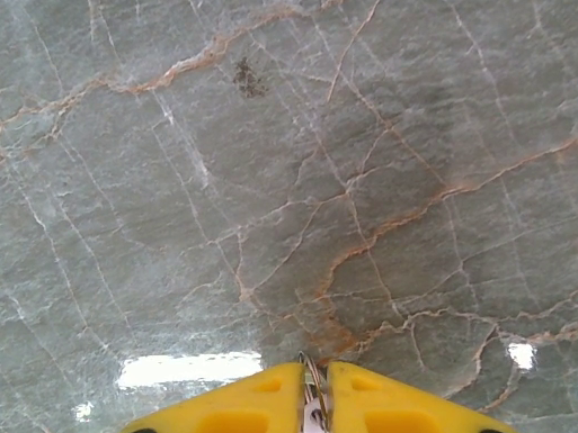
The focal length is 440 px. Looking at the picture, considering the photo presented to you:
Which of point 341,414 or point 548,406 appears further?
point 548,406

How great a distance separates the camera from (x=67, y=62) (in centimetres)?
10.5

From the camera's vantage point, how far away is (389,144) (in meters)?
0.093

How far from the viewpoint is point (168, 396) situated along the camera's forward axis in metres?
0.114

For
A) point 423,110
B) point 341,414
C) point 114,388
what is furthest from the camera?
point 114,388

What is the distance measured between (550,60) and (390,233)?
0.156 feet

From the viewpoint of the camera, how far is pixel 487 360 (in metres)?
0.096

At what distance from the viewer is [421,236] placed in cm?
9.5

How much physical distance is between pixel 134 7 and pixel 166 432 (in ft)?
0.285

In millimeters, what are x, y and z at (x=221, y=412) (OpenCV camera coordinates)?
(-11, 32, 72)

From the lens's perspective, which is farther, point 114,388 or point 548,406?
point 114,388

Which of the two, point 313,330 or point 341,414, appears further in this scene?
point 313,330

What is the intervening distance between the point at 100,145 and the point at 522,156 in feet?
0.310

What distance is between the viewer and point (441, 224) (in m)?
0.094

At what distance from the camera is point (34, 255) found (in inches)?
4.54

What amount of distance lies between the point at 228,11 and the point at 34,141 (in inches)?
2.24

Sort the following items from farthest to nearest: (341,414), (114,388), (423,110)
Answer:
(114,388)
(423,110)
(341,414)

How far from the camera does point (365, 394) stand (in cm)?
7.4

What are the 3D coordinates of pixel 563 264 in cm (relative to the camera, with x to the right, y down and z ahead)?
(5.9, 1.0, 9.0)

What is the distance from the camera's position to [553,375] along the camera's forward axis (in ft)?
0.308

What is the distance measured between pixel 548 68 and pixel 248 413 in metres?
0.086

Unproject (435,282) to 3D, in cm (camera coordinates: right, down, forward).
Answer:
(3.3, 1.5, 9.6)

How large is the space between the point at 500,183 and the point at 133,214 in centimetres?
8.4
